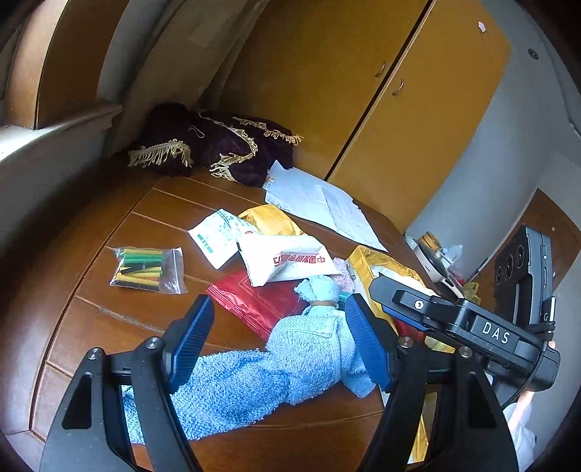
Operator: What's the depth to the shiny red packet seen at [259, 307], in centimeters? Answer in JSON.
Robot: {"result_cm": 18.8}
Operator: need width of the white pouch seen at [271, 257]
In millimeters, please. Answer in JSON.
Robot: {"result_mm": 44}
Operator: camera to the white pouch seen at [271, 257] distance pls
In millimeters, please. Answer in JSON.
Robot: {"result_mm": 192}
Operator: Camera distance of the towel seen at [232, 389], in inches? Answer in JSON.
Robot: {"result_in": 4.5}
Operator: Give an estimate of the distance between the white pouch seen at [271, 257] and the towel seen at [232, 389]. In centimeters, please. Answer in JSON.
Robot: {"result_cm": 11.1}
